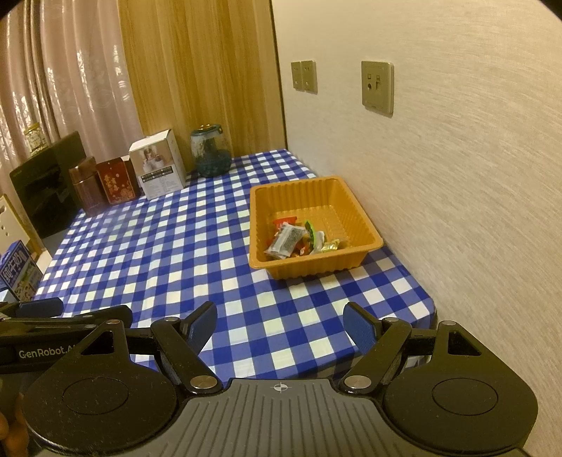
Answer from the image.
Tell me the distance from the camera to the tray seen at (316, 271). Use m.
=> 0.440 metres
Is the spot at (420, 62) more remote from the camera than the spot at (64, 171)? Return a boolean.
=> false
What distance is the spot at (198, 55) from the camera at, in m?
=> 0.674 metres
